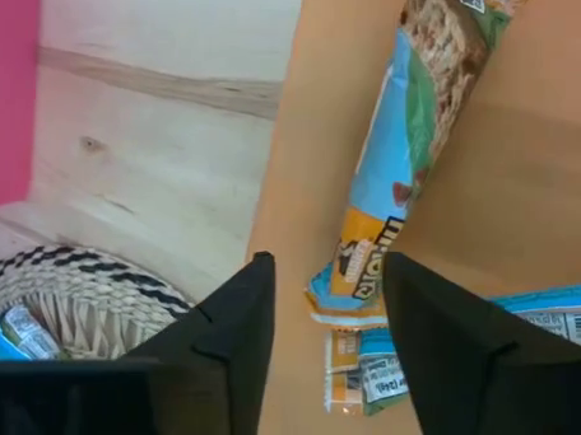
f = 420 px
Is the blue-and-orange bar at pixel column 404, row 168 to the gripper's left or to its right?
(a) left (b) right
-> (b) right
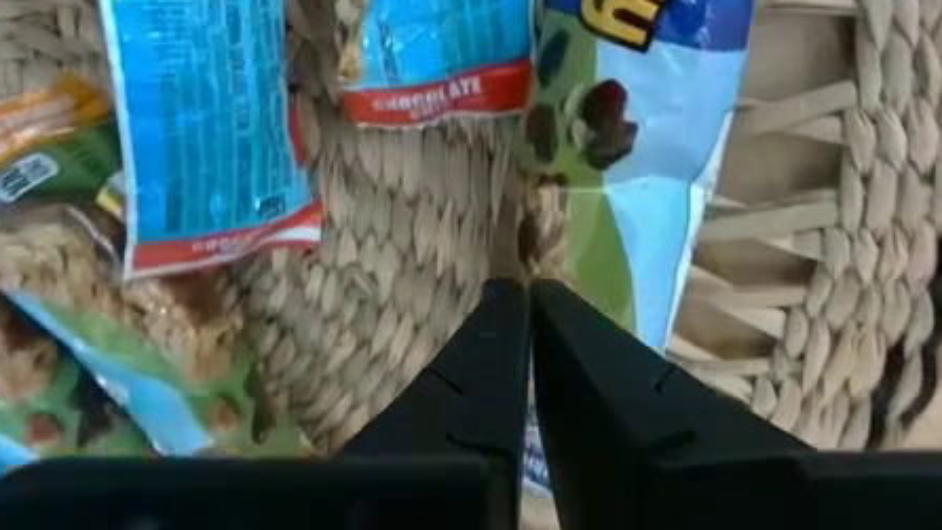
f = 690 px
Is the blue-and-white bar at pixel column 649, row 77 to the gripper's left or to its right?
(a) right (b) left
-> (a) right
